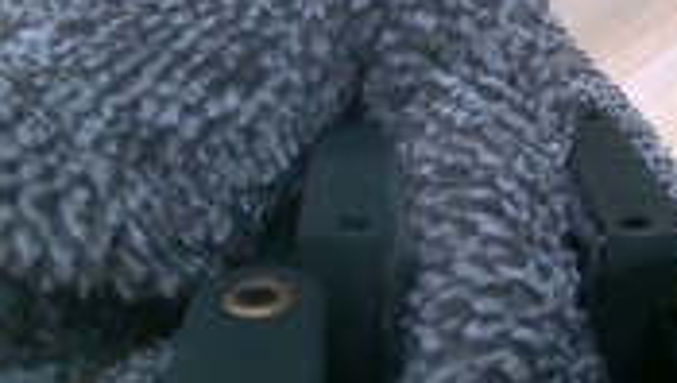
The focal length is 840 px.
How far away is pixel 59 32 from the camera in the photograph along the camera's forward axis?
75mm

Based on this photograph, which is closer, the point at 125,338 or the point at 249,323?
the point at 249,323

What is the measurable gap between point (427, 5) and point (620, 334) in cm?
3.9

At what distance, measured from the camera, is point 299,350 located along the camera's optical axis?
6.4 centimetres

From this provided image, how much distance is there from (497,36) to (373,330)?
37 mm

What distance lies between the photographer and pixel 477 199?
77 mm

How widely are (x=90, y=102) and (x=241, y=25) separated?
0.02 m

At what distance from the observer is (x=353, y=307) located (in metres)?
0.07

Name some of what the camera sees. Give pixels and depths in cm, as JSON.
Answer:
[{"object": "grey cloth", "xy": [141, 94], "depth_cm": 7.6}]

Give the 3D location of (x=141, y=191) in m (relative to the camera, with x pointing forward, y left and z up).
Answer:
(0.076, 0.017, 0.000)

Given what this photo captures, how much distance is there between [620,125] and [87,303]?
0.192ft

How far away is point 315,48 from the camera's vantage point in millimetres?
83

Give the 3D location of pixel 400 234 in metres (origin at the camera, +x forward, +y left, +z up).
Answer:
(0.078, -0.006, -0.004)

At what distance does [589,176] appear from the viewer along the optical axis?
81 millimetres

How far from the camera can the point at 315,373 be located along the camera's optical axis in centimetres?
6.2

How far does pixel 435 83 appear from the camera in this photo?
0.283ft
